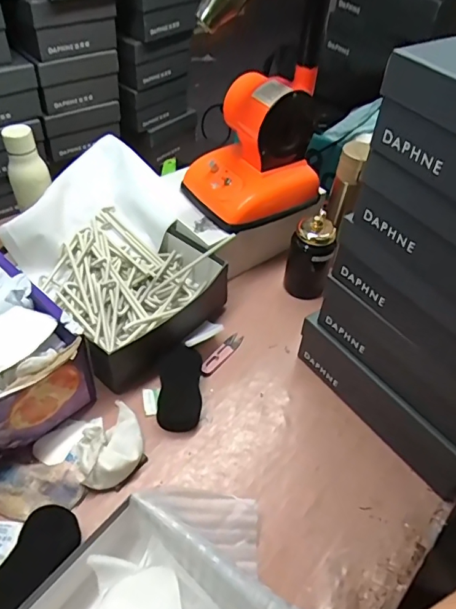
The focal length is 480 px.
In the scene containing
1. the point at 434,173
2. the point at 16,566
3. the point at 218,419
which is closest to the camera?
the point at 434,173

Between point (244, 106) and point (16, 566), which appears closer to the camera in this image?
point (16, 566)

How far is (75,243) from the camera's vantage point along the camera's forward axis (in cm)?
83.8

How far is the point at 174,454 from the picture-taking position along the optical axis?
0.667 m

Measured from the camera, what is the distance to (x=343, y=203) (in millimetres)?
862

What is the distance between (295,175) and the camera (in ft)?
2.751

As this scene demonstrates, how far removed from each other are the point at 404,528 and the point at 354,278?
1.055ft

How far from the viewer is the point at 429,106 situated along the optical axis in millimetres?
417

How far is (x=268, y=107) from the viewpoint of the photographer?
2.454ft

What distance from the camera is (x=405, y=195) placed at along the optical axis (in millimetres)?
483

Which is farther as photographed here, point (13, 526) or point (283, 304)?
point (283, 304)

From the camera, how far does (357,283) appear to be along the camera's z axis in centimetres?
60.9

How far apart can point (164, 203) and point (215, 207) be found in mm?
100

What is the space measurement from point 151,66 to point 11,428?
0.810m

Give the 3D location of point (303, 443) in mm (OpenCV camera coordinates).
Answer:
(107, 199, 688)

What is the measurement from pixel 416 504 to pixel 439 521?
0.104 ft

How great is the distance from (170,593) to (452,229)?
463mm

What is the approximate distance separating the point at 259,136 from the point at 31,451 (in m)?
0.587

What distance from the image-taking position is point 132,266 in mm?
825

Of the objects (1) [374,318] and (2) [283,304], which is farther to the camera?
(2) [283,304]

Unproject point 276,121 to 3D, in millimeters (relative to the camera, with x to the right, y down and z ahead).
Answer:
(78, -295, 779)

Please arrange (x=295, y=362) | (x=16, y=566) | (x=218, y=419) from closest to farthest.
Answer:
1. (x=16, y=566)
2. (x=218, y=419)
3. (x=295, y=362)

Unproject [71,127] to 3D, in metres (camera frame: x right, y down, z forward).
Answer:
(-0.306, -0.345, 0.943)
